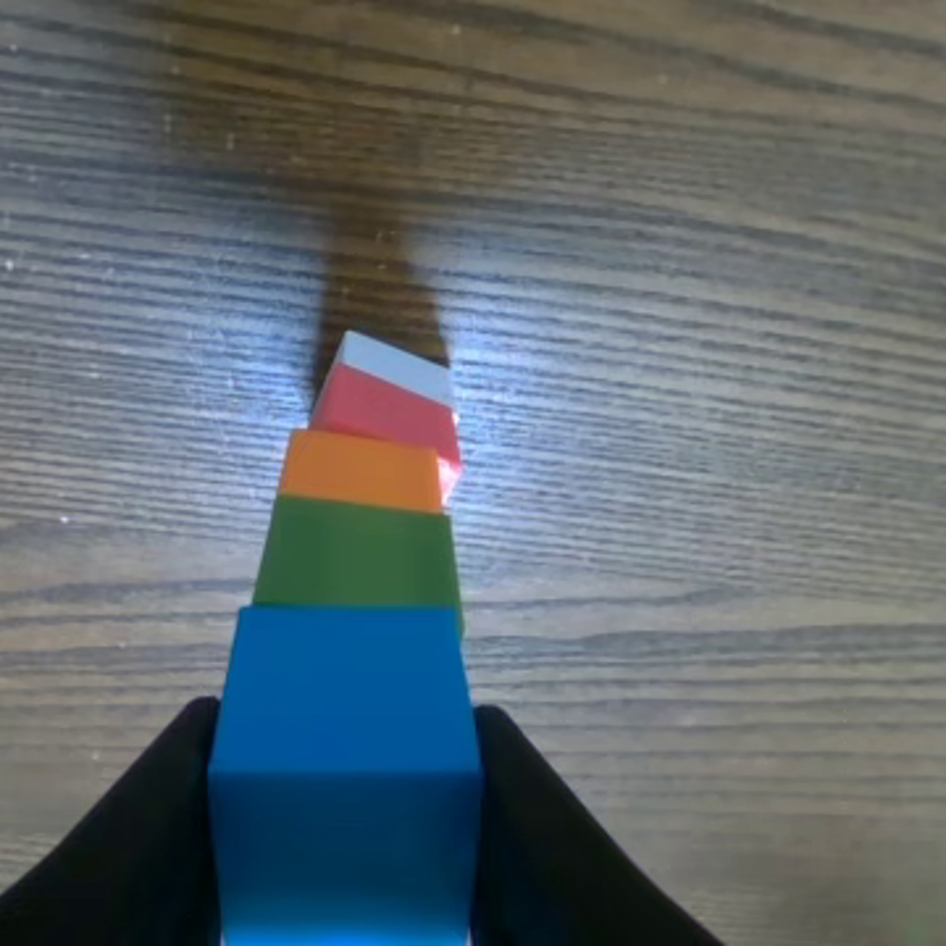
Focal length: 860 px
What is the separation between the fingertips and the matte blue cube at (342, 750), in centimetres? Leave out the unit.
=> 1.9
